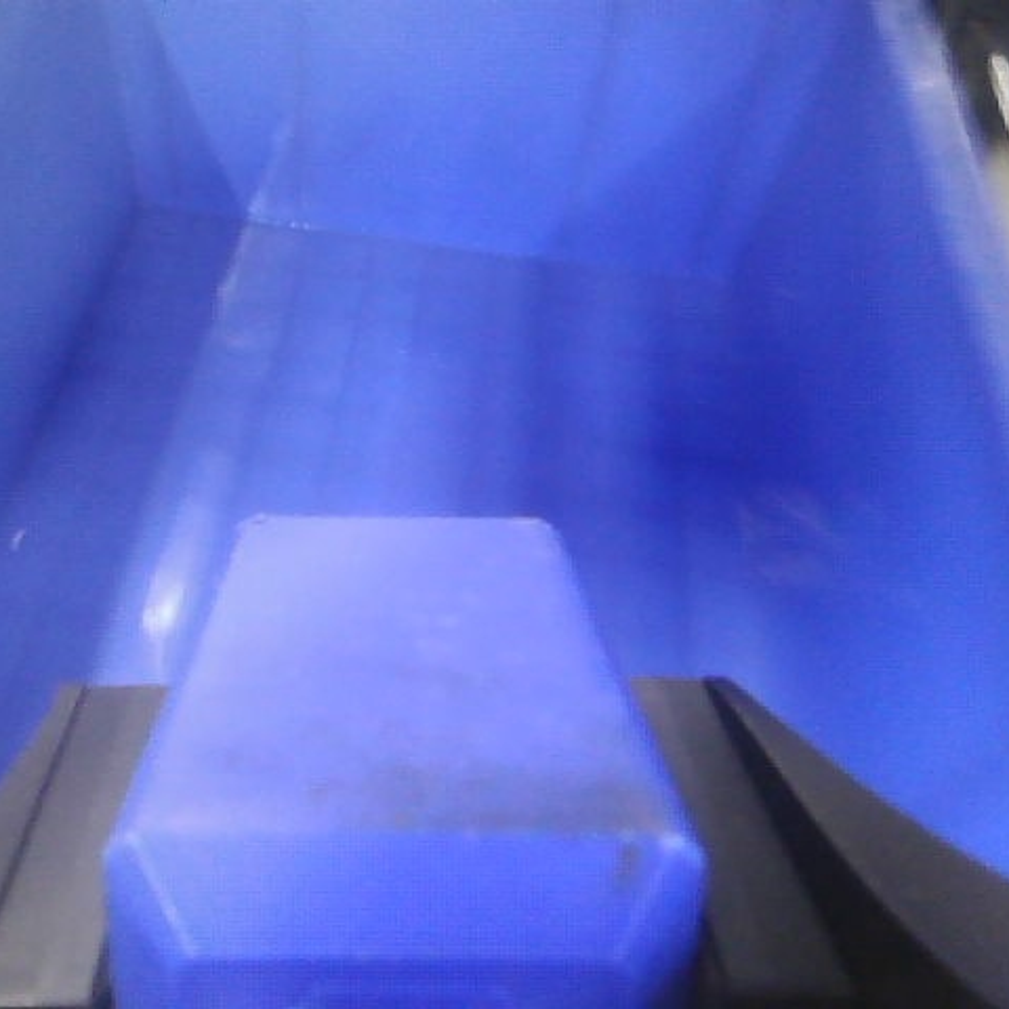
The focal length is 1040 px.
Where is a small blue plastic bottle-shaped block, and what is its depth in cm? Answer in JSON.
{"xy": [402, 804], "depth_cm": 7.3}
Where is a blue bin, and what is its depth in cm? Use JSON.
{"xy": [104, 282], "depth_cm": 50.0}
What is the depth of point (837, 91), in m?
0.43
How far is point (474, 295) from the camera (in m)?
0.52
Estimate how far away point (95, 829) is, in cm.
8.5
